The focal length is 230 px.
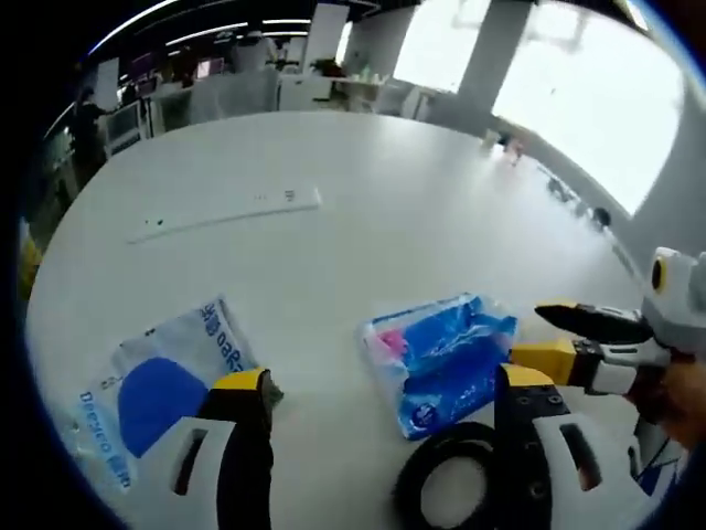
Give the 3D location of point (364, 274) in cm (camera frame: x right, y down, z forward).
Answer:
(-1.1, 0.3, 23.6)

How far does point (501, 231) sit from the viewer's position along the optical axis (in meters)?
0.36

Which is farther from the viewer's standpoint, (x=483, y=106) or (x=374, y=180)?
(x=483, y=106)

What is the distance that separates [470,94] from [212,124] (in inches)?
102.06

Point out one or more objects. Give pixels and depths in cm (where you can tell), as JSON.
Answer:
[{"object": "white round table", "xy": [364, 166], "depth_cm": 40.1}, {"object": "long white strip", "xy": [226, 212], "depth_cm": 25.2}, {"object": "blue tissue pack", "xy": [441, 353], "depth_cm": 15.2}, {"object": "black tape ring", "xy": [447, 486]}]

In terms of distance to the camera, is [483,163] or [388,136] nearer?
[388,136]

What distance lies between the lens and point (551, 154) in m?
1.44

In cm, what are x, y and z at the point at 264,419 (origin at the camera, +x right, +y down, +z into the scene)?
(-4.3, 5.7, 7.0)

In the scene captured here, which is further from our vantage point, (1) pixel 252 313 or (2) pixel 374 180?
(2) pixel 374 180

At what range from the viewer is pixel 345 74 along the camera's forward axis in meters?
2.22

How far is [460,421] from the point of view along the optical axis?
0.15m

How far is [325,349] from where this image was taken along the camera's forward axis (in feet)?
0.58

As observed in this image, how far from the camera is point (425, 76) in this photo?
7.788 ft

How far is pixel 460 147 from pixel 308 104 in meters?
2.36

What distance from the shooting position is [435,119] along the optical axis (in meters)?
2.32

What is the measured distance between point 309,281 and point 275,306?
4.2 cm

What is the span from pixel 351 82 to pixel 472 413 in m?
3.19

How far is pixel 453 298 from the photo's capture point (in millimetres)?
237
